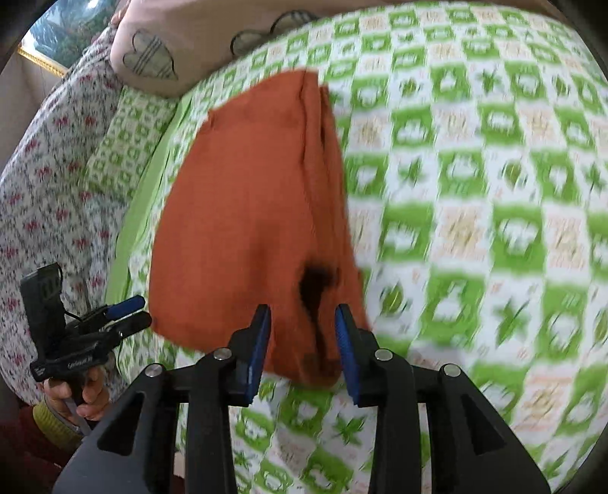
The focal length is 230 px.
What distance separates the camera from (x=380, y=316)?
0.143 m

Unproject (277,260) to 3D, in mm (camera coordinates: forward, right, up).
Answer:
(149, -16, -6)

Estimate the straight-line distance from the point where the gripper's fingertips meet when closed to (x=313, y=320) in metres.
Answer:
0.011

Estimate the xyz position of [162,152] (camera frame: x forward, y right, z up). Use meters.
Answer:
(0.476, -0.352, 0.248)

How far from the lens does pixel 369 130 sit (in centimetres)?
18.5

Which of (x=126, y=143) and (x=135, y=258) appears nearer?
(x=135, y=258)

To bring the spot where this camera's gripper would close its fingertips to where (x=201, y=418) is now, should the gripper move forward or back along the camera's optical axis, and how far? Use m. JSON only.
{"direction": "back", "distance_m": 0.081}

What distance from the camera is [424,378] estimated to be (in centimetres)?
6.8

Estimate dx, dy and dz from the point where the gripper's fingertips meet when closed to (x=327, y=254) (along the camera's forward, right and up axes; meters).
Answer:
(0.008, 0.014, 0.035)

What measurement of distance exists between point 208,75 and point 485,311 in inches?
24.68

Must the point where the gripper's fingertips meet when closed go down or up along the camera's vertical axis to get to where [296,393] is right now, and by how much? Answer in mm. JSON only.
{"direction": "down", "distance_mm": 71}

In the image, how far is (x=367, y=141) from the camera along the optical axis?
0.185 m

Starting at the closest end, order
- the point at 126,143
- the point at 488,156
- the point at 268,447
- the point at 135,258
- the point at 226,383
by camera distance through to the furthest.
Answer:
1. the point at 226,383
2. the point at 488,156
3. the point at 268,447
4. the point at 135,258
5. the point at 126,143

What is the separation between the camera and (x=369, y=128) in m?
0.185

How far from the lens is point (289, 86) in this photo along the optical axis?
0.183m

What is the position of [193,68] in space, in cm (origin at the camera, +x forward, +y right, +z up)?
(37.9, -25.4, 42.7)

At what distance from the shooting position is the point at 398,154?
6.58 inches

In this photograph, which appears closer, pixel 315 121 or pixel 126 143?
pixel 315 121

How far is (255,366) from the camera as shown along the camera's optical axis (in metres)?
0.078

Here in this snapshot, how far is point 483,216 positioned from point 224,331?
0.200 m

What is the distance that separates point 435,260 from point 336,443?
14.0cm

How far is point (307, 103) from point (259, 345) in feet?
0.599

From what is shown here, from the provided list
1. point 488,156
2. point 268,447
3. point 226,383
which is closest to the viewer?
point 226,383

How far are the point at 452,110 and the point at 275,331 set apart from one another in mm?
218

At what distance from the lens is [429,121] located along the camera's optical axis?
5.94 inches

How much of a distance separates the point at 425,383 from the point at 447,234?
9.9 cm

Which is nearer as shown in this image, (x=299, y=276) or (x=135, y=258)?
(x=299, y=276)
